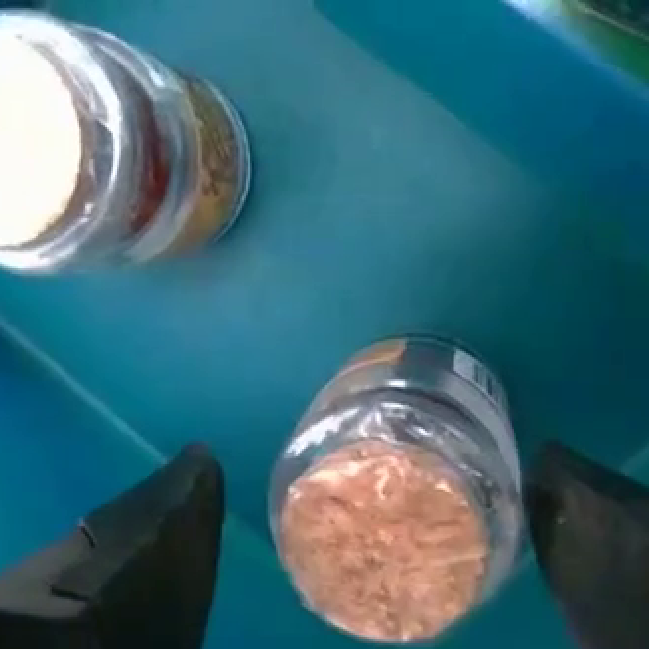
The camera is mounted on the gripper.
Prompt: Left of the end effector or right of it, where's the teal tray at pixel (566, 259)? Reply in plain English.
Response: Relative to the gripper, the teal tray at pixel (566, 259) is on the right.

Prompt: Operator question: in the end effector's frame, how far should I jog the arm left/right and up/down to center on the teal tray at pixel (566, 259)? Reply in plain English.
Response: To center the teal tray at pixel (566, 259) on the tool axis, the gripper moves 4.0 cm to the right and 3.2 cm up.

